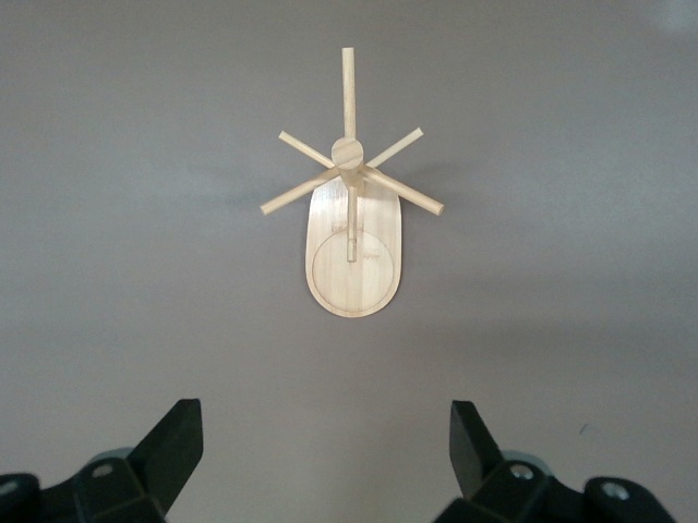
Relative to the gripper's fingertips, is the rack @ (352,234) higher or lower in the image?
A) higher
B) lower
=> A
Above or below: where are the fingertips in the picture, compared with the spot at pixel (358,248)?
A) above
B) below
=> B
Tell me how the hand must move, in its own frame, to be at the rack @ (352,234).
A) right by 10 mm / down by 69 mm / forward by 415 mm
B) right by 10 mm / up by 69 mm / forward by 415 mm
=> B
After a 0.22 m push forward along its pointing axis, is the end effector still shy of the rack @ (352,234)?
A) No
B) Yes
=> B
